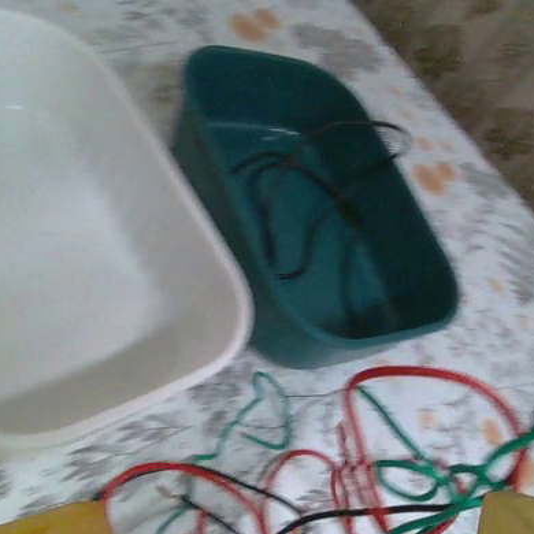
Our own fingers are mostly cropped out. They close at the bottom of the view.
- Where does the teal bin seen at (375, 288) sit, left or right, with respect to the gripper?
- That's right.
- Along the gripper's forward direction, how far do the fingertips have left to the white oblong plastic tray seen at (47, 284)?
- 21.3cm.
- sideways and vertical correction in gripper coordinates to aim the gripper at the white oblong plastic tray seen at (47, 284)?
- It's 13.7cm to the left and 3.7cm down.
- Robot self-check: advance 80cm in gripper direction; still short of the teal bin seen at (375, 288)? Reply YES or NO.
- NO.
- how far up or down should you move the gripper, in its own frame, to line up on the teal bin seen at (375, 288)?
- The gripper should go 8.6cm down.
